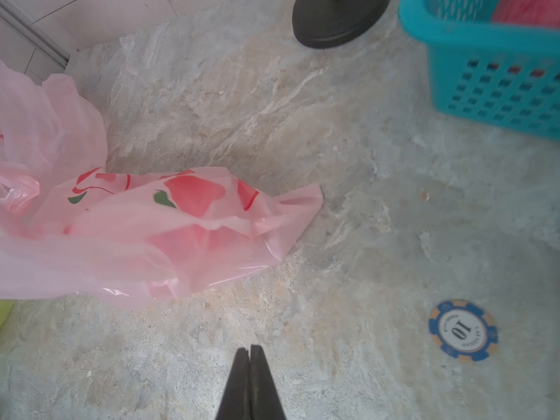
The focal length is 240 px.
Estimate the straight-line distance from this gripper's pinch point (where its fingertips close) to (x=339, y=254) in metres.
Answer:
0.163

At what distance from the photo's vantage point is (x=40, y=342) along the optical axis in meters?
0.327

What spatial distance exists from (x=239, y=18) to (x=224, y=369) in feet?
1.551

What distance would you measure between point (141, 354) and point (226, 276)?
155 mm

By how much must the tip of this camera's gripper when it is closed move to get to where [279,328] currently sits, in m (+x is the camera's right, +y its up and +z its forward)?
(0.010, -0.057, 0.143)

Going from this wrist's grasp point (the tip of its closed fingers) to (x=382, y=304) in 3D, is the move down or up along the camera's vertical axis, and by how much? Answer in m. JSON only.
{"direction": "down", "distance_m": 0.024}

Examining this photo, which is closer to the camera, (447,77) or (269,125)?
(447,77)

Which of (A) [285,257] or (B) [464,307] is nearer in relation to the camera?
(B) [464,307]

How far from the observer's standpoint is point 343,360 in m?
0.213

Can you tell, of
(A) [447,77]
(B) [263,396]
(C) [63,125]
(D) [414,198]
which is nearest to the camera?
(B) [263,396]

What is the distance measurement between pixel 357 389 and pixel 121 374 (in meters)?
0.280

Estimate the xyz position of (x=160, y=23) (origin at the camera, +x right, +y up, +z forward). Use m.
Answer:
(-0.246, 0.354, 0.465)

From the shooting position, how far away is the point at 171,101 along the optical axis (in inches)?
15.36

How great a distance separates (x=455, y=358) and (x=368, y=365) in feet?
0.202

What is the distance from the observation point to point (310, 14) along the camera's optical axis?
321 mm

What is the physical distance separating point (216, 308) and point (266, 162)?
173 millimetres

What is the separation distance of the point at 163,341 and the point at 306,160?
0.266 m

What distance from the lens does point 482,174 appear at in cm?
22.6

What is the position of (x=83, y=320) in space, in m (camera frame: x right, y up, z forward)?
(-0.296, -0.156, 0.313)

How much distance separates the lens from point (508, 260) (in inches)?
8.05

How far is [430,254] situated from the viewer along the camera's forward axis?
0.719ft

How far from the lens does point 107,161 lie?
0.403 meters

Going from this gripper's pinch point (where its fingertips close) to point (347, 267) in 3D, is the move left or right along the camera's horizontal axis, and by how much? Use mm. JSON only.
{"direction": "right", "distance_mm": 74}

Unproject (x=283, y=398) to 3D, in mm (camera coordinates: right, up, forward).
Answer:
(3, -164, 216)

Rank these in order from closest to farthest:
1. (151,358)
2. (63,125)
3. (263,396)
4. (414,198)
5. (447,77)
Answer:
(263,396), (447,77), (414,198), (151,358), (63,125)

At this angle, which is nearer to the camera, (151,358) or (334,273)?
(334,273)

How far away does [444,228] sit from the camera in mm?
222
